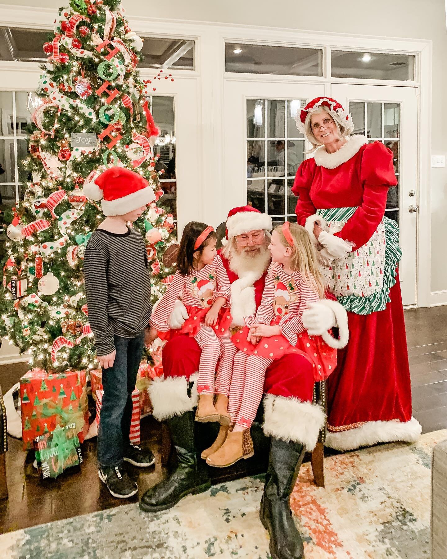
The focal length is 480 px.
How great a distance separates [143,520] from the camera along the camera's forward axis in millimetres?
1789

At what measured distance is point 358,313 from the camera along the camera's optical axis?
7.37 feet

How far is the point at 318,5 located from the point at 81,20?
2.55 metres

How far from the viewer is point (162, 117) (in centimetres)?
393

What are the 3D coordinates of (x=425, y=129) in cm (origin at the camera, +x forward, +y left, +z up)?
(473, -200, 148)

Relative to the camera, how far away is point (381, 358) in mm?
2330

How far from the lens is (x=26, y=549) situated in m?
1.66

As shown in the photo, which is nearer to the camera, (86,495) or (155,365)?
(86,495)

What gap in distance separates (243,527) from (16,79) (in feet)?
10.8

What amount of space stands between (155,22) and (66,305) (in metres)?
2.43

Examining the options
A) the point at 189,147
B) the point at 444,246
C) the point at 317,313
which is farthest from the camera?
the point at 444,246

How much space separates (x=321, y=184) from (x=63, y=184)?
135 centimetres

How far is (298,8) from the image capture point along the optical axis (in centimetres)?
412

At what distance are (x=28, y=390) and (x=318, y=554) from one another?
1401 mm

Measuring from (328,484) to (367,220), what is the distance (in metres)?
1.14

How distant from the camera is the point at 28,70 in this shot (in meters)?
3.46

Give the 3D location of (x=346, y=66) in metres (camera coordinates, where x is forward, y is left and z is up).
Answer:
(4.45, -1.14, 1.98)

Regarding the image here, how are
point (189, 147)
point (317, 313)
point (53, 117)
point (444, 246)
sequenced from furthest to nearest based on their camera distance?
1. point (444, 246)
2. point (189, 147)
3. point (53, 117)
4. point (317, 313)

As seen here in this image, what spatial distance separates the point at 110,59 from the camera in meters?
2.54

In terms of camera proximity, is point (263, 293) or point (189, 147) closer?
point (263, 293)

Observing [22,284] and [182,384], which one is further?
[22,284]

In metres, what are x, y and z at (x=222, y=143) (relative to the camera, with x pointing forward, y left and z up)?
(4.07, 0.01, 1.15)

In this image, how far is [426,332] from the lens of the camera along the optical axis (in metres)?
4.09
